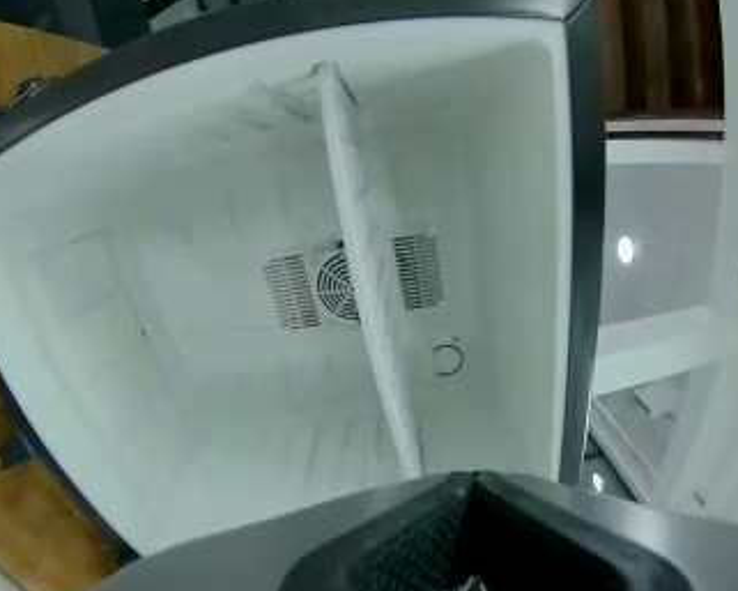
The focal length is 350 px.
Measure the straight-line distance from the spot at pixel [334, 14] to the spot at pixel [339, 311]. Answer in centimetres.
Straight line: 30.6 cm.

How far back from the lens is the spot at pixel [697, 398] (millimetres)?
Close to 1312 mm.

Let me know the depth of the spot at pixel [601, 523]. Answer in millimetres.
Looks like 57 mm.

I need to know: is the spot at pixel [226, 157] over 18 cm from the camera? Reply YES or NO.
YES.

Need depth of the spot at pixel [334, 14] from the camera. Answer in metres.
The spot at pixel [334, 14] sits about 0.133 m away.

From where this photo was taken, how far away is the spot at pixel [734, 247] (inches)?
40.2 in.

